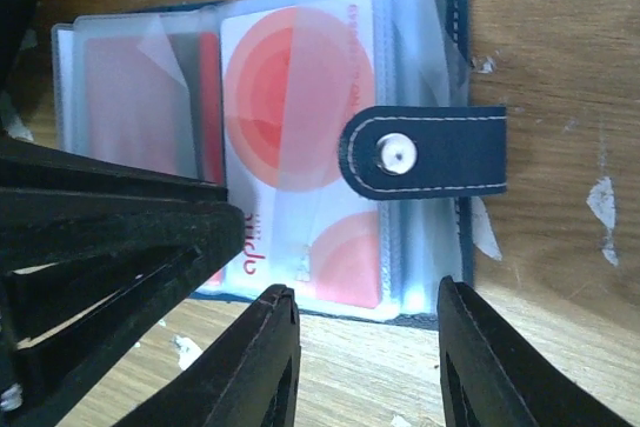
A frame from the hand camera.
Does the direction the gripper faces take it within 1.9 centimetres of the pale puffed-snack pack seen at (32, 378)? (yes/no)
not found

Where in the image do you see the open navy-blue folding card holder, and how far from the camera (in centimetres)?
(459, 153), 11.0 centimetres

